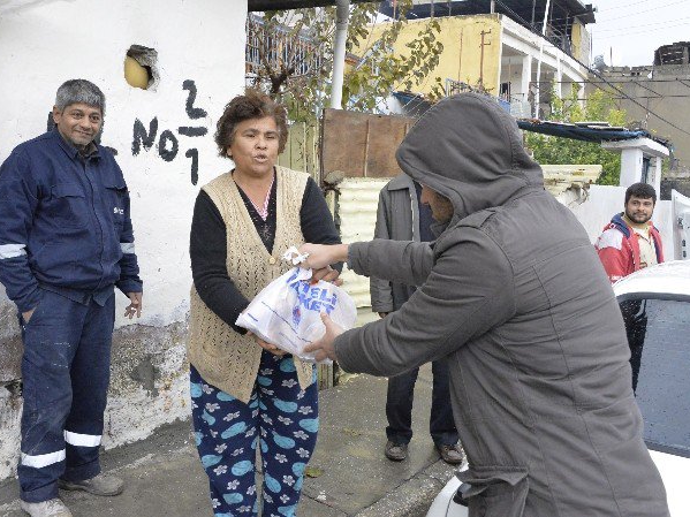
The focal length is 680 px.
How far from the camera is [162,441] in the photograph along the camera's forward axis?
3.97 meters

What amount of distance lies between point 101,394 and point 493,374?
2.33m

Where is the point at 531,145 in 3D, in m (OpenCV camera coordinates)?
(4.94, -2.99, 18.06)

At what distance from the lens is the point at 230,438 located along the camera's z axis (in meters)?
2.63

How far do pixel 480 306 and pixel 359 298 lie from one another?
156 inches

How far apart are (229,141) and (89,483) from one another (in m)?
1.92

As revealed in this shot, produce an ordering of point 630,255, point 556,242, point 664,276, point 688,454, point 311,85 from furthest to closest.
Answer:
1. point 311,85
2. point 630,255
3. point 664,276
4. point 688,454
5. point 556,242

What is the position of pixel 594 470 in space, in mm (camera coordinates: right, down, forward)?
(563, 477, 1539)

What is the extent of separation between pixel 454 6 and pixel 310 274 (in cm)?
2977

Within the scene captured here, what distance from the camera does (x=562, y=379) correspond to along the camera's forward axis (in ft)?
5.03

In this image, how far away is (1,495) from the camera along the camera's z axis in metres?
3.26

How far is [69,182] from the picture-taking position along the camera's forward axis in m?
2.96

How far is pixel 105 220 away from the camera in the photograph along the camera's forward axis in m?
3.09

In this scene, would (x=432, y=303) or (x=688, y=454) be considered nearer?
(x=432, y=303)

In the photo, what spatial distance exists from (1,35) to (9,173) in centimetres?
72

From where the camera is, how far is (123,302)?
3703 mm

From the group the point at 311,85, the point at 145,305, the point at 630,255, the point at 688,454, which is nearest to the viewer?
the point at 688,454

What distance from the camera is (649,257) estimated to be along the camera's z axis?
4.86 metres

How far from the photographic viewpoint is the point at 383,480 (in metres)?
3.78

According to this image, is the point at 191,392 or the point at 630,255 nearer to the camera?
the point at 191,392

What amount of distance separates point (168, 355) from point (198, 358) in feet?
4.79

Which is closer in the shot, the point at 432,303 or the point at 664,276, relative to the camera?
the point at 432,303

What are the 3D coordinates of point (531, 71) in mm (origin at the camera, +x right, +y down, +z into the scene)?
(7448, -7452, 27232)
